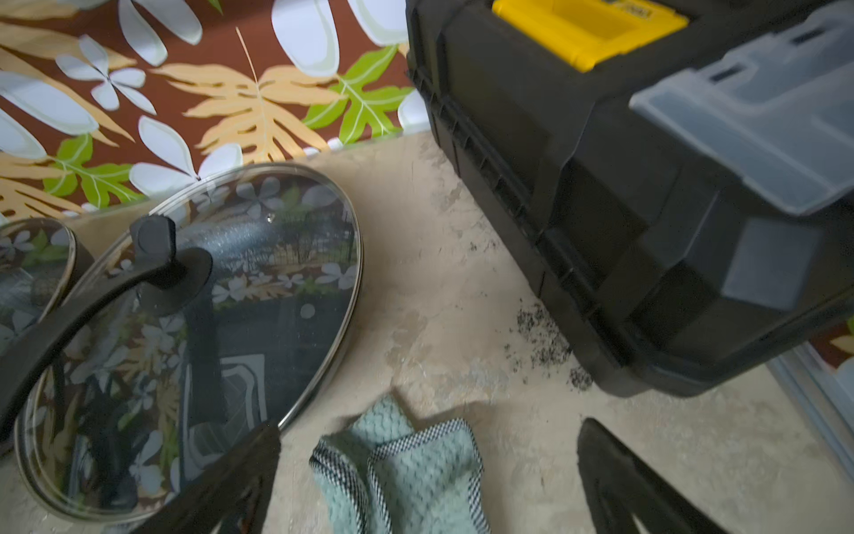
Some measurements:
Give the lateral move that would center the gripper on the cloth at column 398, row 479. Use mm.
left by 22
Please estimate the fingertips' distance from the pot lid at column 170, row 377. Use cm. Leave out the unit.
24.7
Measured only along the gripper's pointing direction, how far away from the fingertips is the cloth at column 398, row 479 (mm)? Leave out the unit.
79
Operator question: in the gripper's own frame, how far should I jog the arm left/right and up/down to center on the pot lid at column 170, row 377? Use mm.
left by 202, down by 90
